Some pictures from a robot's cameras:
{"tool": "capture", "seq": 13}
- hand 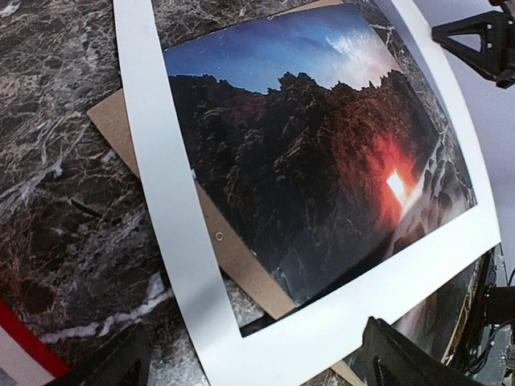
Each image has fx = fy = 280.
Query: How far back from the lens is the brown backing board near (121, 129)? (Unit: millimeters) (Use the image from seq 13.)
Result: approximately 121 mm
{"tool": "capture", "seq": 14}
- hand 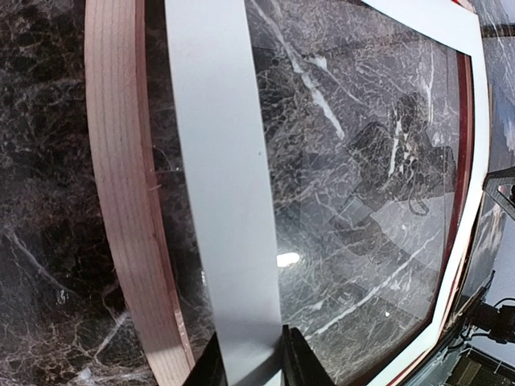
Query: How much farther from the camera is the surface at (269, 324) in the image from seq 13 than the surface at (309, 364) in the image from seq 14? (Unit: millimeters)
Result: 77 mm
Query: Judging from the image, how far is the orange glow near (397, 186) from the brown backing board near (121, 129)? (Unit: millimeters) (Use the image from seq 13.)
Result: approximately 221 mm
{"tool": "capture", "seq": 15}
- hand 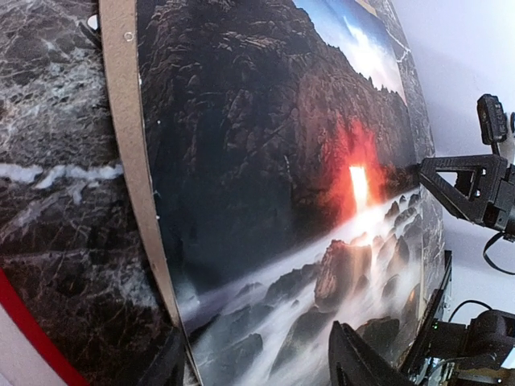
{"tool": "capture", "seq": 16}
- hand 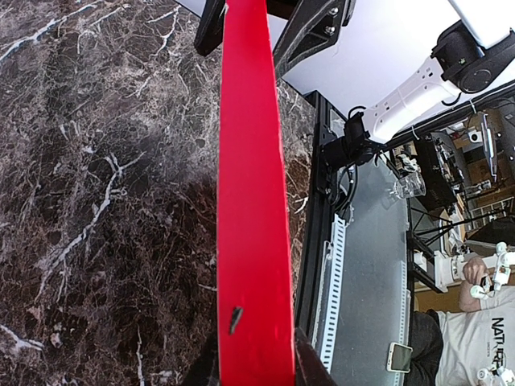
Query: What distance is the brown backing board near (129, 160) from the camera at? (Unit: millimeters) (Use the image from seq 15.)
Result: approximately 92 mm
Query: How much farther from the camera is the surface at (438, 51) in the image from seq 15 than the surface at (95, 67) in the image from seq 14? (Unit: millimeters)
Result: 288 mm
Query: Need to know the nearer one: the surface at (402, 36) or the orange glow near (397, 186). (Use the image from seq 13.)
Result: the orange glow near (397, 186)
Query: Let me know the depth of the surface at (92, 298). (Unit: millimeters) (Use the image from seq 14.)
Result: approximately 94 mm
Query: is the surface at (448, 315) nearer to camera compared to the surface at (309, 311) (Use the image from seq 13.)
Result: no
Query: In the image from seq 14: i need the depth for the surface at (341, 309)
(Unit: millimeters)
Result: approximately 173 mm
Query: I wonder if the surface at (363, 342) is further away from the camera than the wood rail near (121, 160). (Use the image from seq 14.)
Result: yes
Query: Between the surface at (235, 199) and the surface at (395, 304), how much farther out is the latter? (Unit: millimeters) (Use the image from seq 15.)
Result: approximately 117 mm
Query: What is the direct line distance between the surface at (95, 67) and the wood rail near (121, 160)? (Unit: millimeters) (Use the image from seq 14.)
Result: approximately 34 mm
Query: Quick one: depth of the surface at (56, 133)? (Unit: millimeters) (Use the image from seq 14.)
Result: approximately 78 mm
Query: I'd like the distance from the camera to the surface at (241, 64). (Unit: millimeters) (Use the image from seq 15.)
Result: approximately 124 mm
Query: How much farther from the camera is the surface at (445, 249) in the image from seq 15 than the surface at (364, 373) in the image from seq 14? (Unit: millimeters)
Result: 255 mm
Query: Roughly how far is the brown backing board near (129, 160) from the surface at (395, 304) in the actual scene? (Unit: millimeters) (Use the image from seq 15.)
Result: approximately 268 mm
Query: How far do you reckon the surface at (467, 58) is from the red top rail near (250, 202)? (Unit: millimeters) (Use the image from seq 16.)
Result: approximately 408 mm
